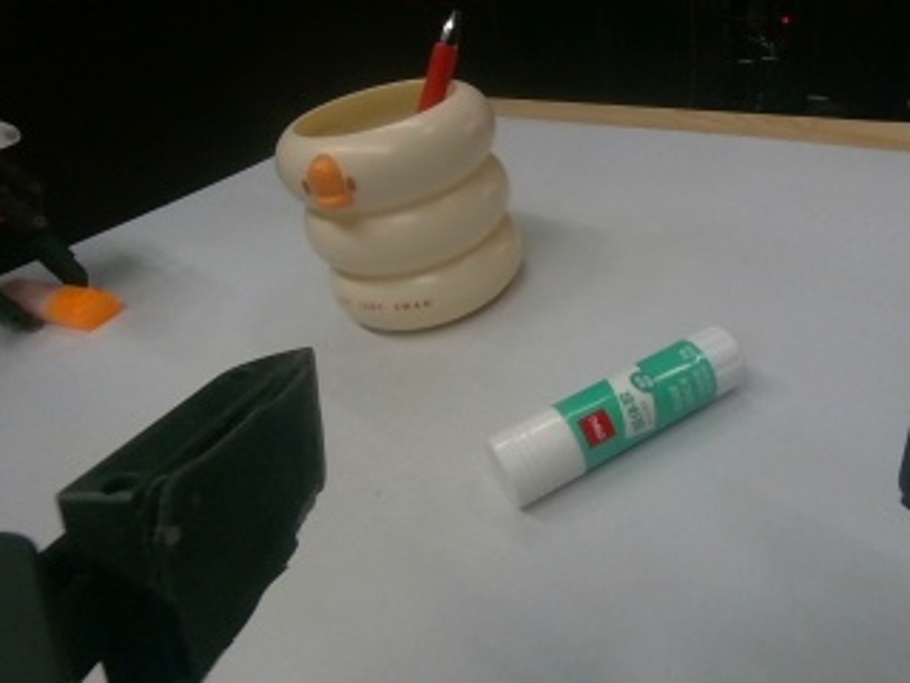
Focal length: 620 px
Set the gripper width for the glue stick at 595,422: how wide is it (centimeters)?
about 2.3 cm

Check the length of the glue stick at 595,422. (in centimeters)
about 9.5 cm

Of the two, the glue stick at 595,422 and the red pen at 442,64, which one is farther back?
the red pen

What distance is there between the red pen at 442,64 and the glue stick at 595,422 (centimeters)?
about 19.0 cm

